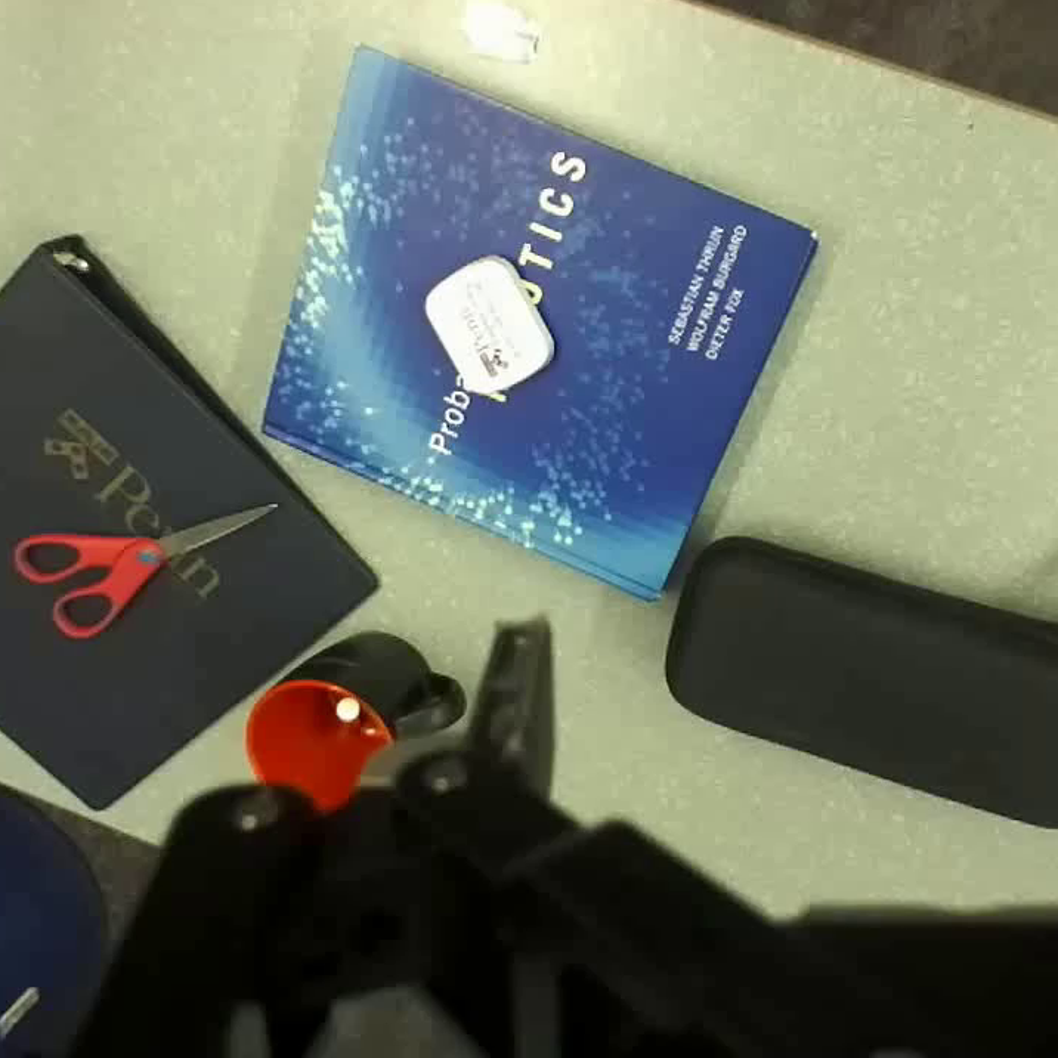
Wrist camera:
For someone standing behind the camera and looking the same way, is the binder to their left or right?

Left

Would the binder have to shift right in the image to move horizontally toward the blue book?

Yes

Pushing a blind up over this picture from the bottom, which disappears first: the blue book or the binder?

The binder

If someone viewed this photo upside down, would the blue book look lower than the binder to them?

Yes

